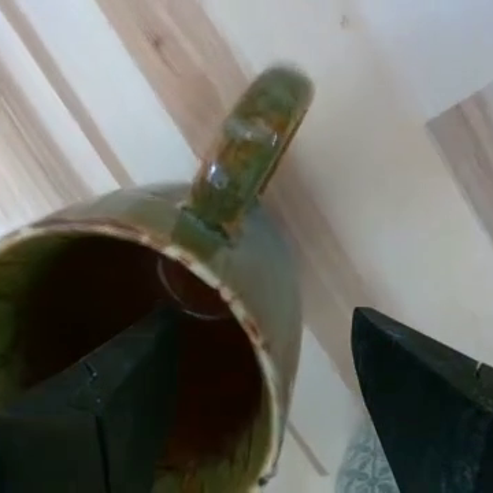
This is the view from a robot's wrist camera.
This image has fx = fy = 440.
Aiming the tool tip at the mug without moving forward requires 2.0 centimetres left and 2.8 centimetres up.
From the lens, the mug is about 8.2 centimetres away.
